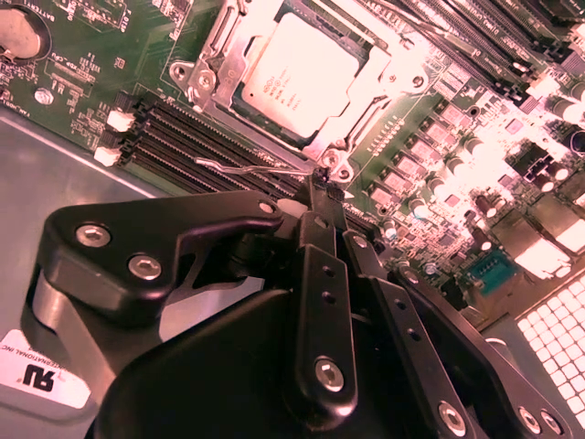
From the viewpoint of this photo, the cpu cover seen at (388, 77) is 15.9 cm away.
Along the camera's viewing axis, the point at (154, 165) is 19.0 cm out.
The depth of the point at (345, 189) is 19.6 cm.
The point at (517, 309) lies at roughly 19.4 cm from the camera.
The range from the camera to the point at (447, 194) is 18.6 cm.
